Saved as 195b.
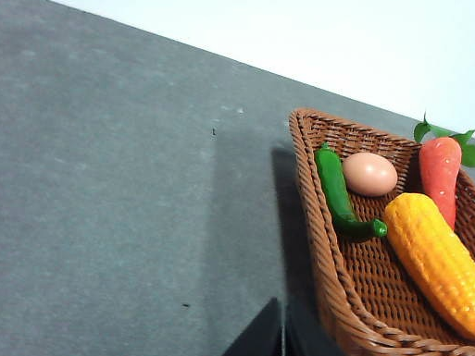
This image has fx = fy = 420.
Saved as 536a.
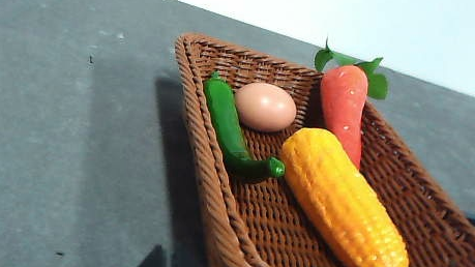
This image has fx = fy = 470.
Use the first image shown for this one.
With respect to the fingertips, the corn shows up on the right side of the frame.
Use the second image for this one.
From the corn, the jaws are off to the left as seen in the photo.
